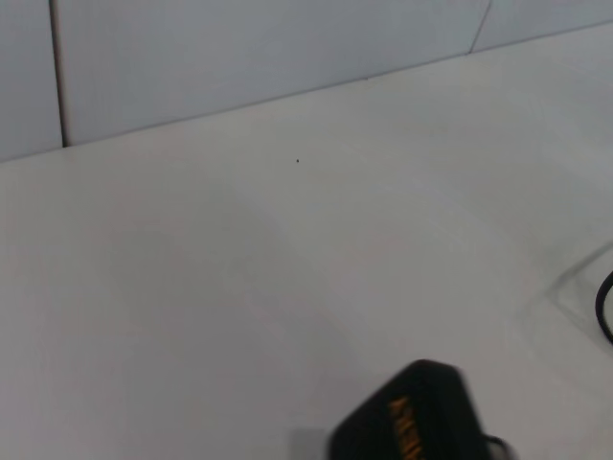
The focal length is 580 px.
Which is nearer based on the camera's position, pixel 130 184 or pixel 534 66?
pixel 130 184

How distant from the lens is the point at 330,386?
33.2 cm

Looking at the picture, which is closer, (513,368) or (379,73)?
(513,368)

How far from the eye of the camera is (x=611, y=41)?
753mm

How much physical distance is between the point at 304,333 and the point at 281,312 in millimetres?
20

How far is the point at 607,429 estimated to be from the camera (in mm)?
339

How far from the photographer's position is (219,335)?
34.6cm

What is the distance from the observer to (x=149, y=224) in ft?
1.316

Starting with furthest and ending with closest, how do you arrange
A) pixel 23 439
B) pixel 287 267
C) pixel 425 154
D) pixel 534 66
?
pixel 534 66, pixel 425 154, pixel 287 267, pixel 23 439

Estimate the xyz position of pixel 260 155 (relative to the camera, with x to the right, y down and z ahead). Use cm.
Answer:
(-3.3, -6.3, 47.5)

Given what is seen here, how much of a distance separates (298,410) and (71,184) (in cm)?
23.0

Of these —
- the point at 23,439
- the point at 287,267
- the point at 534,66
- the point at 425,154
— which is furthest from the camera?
the point at 534,66

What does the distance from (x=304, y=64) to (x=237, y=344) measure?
27.9 cm

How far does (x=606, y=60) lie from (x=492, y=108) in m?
0.241

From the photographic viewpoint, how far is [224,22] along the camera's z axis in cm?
43.6

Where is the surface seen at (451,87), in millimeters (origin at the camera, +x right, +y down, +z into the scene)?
(154, -148, 598)

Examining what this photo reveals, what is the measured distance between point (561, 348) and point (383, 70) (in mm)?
313

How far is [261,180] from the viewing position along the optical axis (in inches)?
17.84

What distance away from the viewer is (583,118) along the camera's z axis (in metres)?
0.599

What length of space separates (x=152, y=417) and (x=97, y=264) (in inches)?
4.44

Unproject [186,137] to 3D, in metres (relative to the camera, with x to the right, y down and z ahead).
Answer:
(-0.092, -0.077, 0.475)

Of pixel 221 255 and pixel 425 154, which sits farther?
pixel 425 154

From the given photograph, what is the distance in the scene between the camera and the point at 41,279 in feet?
1.175
